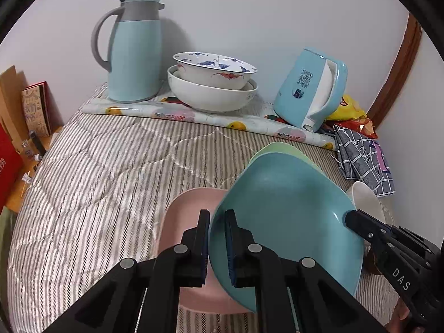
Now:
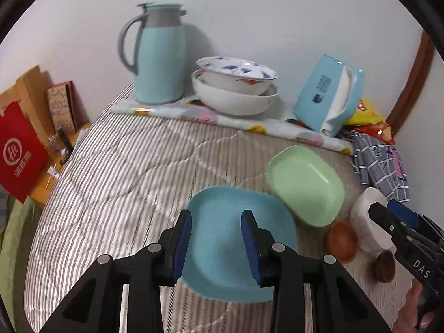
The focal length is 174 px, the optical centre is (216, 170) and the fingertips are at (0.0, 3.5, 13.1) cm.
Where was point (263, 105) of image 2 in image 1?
[242, 101]
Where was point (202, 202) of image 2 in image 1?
[181, 206]
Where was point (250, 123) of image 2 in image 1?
[228, 120]
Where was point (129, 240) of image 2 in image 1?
[104, 252]
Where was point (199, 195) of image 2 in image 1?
[179, 198]
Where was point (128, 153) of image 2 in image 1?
[100, 155]
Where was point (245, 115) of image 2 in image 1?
[223, 111]
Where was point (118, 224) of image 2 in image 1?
[91, 235]
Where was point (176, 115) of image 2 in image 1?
[150, 113]
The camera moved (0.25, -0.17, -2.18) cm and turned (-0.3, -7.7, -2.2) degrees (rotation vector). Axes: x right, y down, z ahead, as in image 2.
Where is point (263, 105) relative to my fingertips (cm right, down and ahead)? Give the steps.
In image 1: (242, 101)
Lens distortion: small
Corrected for the turn = (242, 101) rotated by (0.3, 7.7, 2.2) degrees = (269, 99)
Shift in x = 269 - 263 = 6 px, too small to triangulate
Estimated depth ~ 32.0 cm
Right of the camera ~ 9.3 cm
Down from the camera ~ -12.9 cm
Offset = (right, down, depth) - fingertips = (9.3, -12.9, 32.0) - (0.0, 3.5, 13.1) = (9.3, -16.4, 18.9) cm
Would the fingertips close on that exact spot? no
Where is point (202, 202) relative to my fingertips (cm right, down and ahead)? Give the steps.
In image 1: (181, 206)
Lens distortion: small
Corrected for the turn = (181, 206) rotated by (0.3, 7.7, 2.2) degrees = (204, 204)
Shift in x = 204 - 202 = 2 px, too small to triangulate
Estimated depth ~ 22.2 cm
Right of the camera = (x - centre x) * depth / focal length = (202 - 216) * 22.2 / 174 = -1.8 cm
Down from the camera = (y - centre y) * depth / focal length = (202 - 170) * 22.2 / 174 = 4.1 cm
Offset = (right, down, depth) - fingertips = (-1.8, 4.1, 22.2) - (0.0, 3.5, 13.1) = (-1.8, 0.6, 9.1) cm
Would the fingertips close on that exact spot? no
